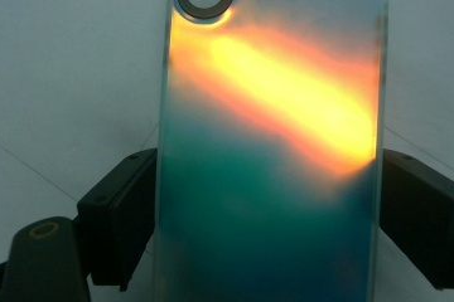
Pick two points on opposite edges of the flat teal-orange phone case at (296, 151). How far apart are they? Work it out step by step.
Real size ≈ 6.7 cm
Edges: (159, 147), (380, 154)
Size in pixels = sqrt((380 - 159)^2 + (154 - 147)^2) = 221 px
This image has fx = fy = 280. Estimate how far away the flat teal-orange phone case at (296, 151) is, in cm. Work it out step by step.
Distance = focal length * real size / size in pixels = 280 * 6.7 / 221 = 8.5 cm
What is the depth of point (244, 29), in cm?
8.6
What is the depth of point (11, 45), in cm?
11.5
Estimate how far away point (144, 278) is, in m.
0.09
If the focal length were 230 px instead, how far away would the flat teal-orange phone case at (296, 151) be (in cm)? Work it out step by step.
Distance = focal length * real size / size in pixels = 230 * 6.7 / 221 = 7.0 cm
